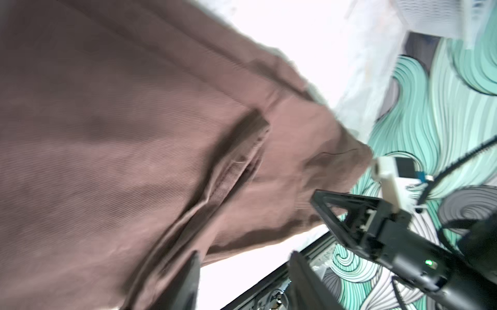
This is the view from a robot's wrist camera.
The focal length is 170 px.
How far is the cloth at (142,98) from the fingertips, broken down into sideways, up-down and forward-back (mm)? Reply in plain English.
To touch the cloth at (142,98), the robot must shift its gripper 68 millimetres left, 69 millimetres up and 63 millimetres forward.
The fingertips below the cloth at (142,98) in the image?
Yes.
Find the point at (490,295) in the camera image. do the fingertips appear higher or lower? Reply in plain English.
The fingertips are higher in the camera image.
